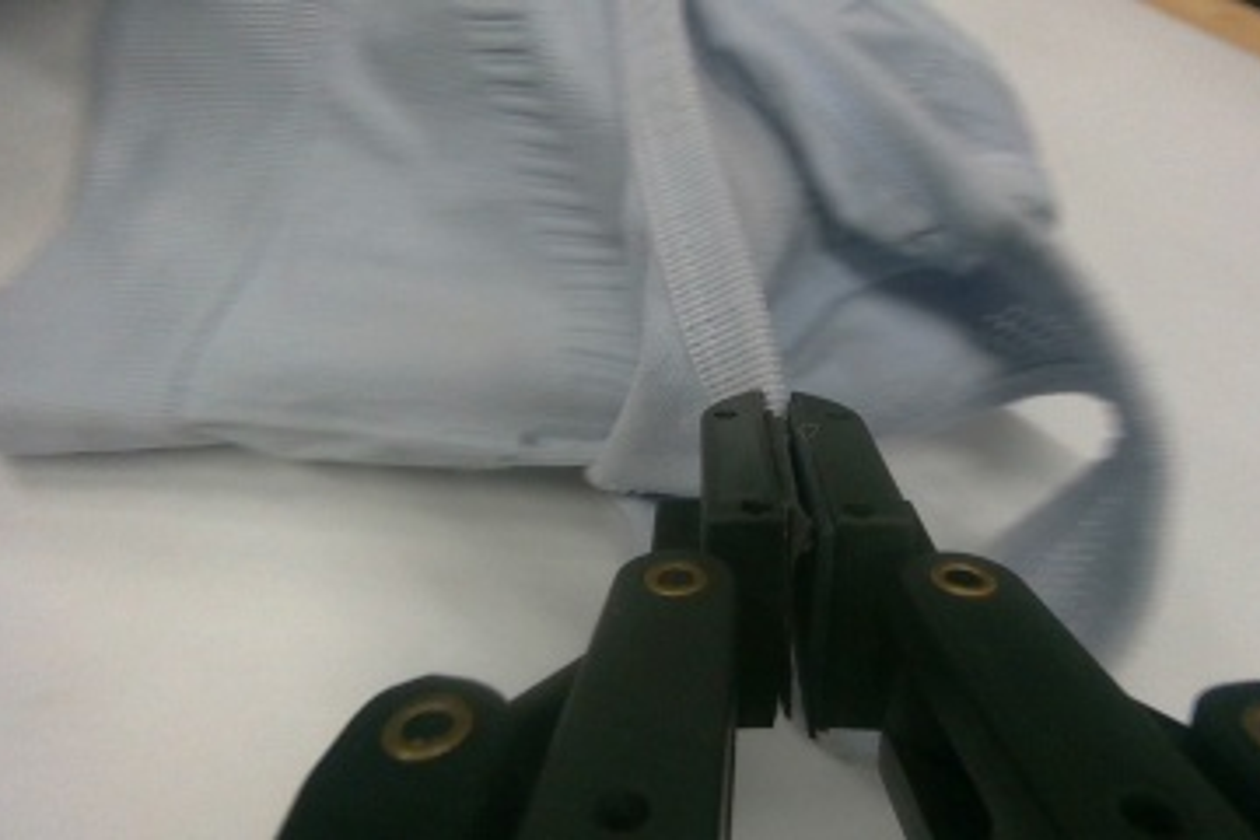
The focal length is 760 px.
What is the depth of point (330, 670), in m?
0.158
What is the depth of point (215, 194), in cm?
16.3
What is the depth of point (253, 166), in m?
0.165
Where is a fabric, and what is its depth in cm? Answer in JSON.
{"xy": [470, 229], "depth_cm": 15.7}
